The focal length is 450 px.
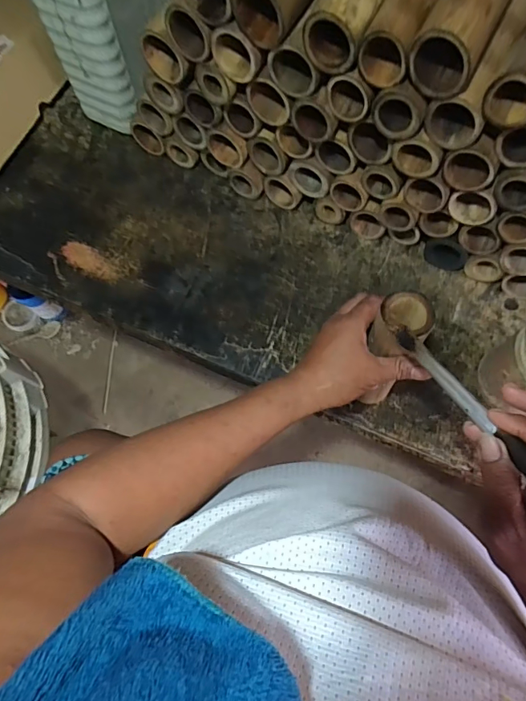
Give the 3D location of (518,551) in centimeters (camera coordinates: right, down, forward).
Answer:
(16.5, 13.0, 26.6)

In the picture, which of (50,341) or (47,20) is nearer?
(47,20)

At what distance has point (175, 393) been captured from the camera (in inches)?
44.30

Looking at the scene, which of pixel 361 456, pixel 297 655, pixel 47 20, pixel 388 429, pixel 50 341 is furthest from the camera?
pixel 50 341

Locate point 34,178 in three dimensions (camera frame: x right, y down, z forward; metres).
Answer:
(-0.335, -0.249, 0.728)

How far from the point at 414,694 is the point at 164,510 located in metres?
0.225

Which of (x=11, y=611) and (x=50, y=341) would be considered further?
(x=50, y=341)

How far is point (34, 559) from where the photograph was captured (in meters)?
0.273

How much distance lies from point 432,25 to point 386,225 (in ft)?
0.796

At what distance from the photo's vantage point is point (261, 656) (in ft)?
0.613

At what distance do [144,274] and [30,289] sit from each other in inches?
6.47

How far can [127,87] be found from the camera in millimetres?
680

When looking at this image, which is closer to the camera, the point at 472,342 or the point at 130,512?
the point at 130,512

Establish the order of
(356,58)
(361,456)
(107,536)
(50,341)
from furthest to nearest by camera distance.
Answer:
(50,341)
(361,456)
(356,58)
(107,536)

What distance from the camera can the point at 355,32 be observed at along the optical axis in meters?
0.432

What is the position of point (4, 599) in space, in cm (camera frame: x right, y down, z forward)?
(-13.6, 13.4, 23.7)

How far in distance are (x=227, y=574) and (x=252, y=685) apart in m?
0.102

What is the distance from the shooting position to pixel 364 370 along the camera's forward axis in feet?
1.407

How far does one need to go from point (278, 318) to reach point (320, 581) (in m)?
0.388

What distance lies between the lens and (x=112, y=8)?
0.613 m

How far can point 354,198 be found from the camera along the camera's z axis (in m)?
0.622

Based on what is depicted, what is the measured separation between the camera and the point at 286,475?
1.414 feet

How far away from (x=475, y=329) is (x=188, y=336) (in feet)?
1.282
